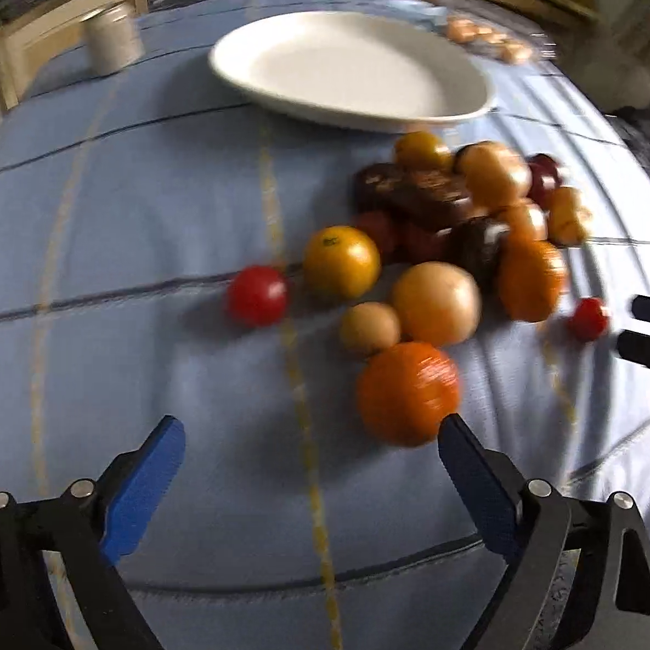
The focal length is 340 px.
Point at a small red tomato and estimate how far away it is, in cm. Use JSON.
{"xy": [258, 292], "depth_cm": 14.7}
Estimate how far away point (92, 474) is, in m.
0.13
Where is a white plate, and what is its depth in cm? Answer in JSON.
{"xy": [343, 69], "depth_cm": 24.8}
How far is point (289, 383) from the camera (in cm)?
15.9
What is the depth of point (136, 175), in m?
0.20
